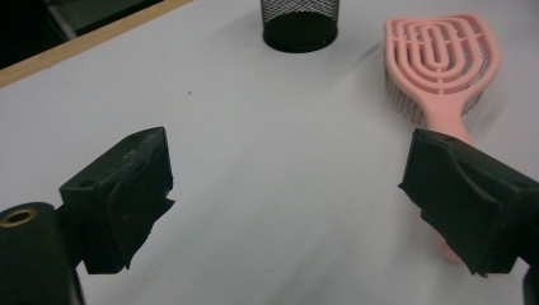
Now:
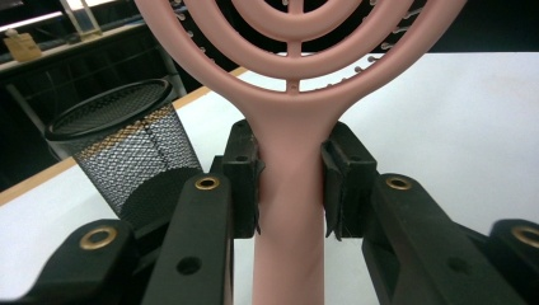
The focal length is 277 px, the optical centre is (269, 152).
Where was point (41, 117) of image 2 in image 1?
out of view
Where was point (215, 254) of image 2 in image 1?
on the gripper
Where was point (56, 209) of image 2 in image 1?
[187, 36]
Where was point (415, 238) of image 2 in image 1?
on the gripper
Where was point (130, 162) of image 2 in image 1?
out of view
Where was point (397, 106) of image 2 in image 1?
out of view
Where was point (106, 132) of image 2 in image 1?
out of view
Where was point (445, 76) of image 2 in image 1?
out of view
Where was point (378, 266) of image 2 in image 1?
on the gripper
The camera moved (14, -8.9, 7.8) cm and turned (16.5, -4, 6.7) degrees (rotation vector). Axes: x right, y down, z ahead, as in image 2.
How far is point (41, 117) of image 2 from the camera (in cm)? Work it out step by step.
Match in image 1: out of view, so can't triangulate
Depth by eye ~ 132.5 cm
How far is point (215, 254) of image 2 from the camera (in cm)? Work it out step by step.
Match in image 1: it moves with the camera, so can't triangulate
Depth by eye ~ 5.4 cm
